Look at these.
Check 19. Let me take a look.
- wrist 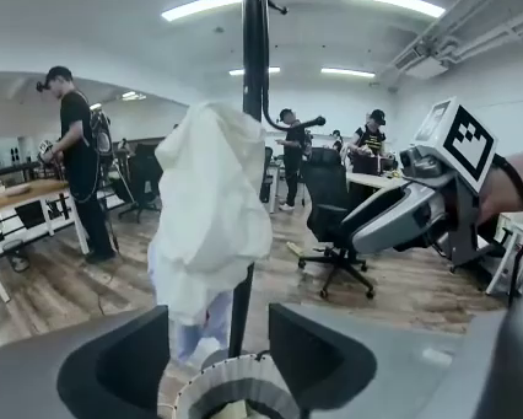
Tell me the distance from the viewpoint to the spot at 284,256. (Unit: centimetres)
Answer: 177 cm.
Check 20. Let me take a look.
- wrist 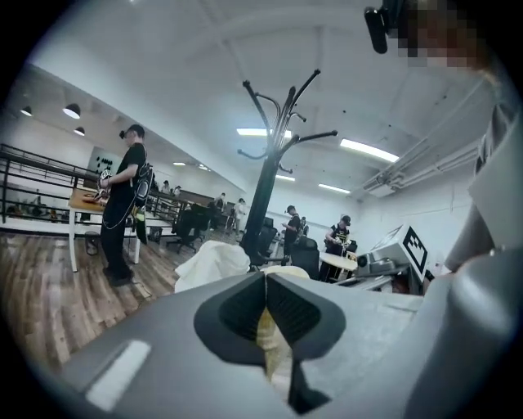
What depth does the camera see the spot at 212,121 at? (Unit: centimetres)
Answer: 280 cm.
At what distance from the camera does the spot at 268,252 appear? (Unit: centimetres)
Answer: 200 cm.
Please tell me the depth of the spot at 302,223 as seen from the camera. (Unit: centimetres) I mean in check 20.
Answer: 295 cm.
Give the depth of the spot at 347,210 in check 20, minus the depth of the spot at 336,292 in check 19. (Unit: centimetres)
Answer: 342 cm.
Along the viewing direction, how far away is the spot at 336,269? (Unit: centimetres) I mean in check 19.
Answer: 146 cm.
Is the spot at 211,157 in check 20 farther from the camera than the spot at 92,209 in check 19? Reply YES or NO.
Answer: YES.
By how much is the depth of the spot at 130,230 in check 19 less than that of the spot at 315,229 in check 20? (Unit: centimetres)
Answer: 316 cm.
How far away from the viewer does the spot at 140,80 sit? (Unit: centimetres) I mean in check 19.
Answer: 254 cm.
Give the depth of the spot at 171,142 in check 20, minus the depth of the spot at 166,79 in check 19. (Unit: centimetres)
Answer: -107 cm.
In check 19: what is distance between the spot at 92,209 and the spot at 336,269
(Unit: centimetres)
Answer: 208 cm.
